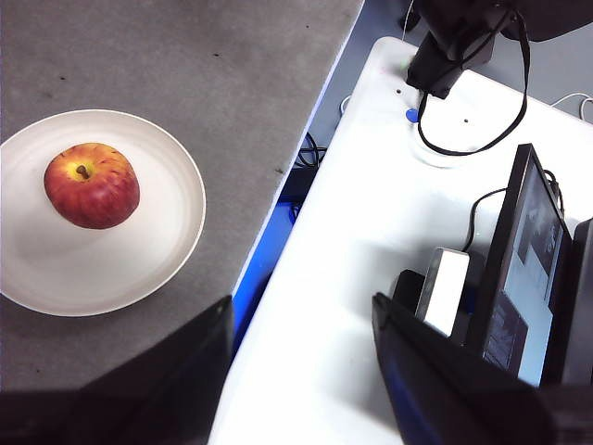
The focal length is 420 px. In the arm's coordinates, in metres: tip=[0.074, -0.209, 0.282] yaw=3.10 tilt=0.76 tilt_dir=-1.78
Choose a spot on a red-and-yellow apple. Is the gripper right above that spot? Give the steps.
Red-and-yellow apple: at (91, 183)
Where the gripper would land: (255, 367)
Gap right in the image ≈ -0.147 m
Gap up in the image ≈ 0.144 m
Image right, in the arm's axes = (cos(yaw), sin(yaw)) = (cos(3.10), sin(3.10)) = (-0.999, 0.042)
Image up, in the arm's axes = (-sin(yaw), cos(yaw)) = (-0.042, -0.999)
Move = gap right × image right + gap up × image up = -0.147 × (-0.999, 0.042) + 0.144 × (-0.042, -0.999) = (0.141, -0.150) m
Target = tip + move = (0.074, -0.209) + (0.141, -0.150) = (0.215, -0.359) m
Length of the move = √(0.141² + (-0.150)²) = 0.206 m
Lined up (within 0.02 m)? 0.206 ≥ 0.02, so no
